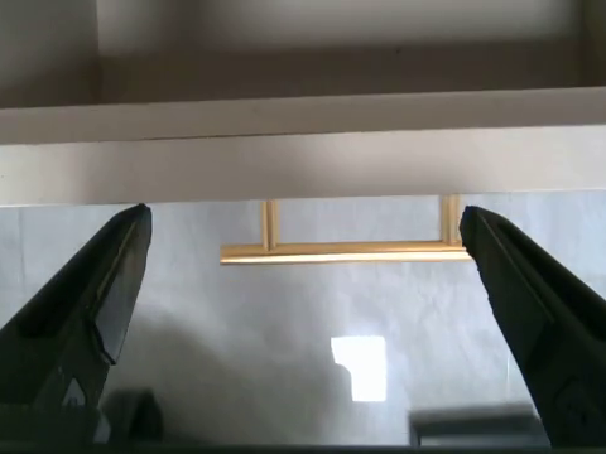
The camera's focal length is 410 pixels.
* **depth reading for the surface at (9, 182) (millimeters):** 106
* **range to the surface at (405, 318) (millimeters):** 302
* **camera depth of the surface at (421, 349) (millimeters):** 304
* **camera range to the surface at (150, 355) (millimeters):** 300
